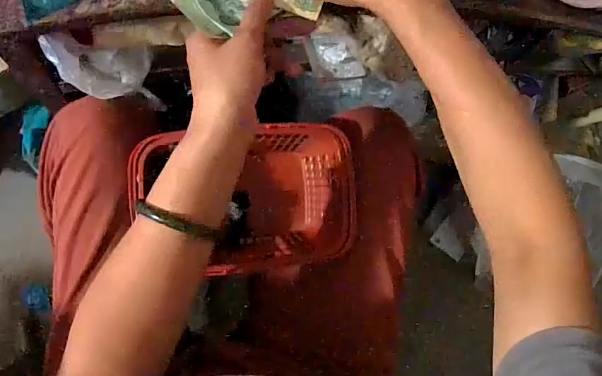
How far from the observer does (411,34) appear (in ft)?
0.962

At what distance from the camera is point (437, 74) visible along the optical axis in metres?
0.294

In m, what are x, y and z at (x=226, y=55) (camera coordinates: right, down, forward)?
(-0.051, -0.092, 0.289)

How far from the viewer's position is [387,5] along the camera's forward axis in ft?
0.960

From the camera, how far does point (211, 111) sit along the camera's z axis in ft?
0.926

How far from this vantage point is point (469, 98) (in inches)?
11.31

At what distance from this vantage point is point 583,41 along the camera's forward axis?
616 millimetres

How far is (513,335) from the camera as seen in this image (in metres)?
0.252

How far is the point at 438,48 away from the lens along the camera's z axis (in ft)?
0.941

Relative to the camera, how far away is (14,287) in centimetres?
77.7
